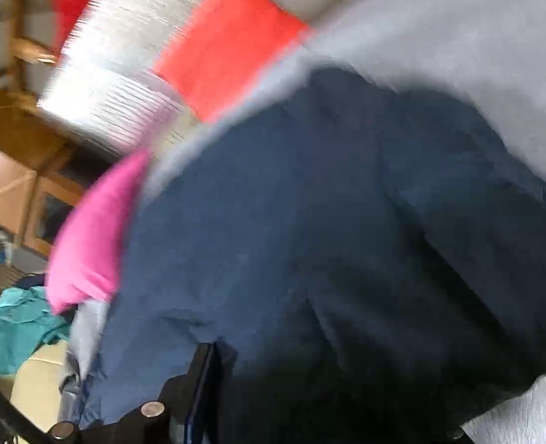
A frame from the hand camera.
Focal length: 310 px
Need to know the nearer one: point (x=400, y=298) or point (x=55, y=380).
Point (x=400, y=298).
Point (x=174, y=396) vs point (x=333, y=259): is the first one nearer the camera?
Yes.
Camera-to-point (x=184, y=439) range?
63 millimeters.
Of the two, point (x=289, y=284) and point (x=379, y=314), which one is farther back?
Point (x=289, y=284).
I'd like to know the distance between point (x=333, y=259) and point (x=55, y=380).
905 millimeters.
